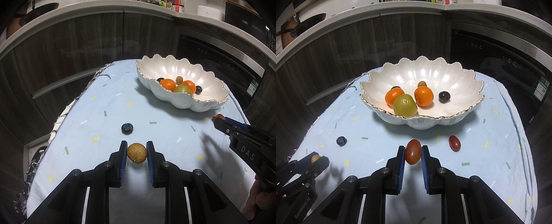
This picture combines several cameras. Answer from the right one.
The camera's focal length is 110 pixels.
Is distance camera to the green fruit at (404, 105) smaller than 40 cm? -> Yep
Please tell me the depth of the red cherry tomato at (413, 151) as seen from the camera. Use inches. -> 4.3 in
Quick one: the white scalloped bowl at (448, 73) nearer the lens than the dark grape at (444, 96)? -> Nope
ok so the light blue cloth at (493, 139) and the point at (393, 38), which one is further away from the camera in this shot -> The point at (393, 38)
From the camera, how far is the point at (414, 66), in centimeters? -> 34.8 cm
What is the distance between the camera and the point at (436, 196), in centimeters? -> 12.2 cm
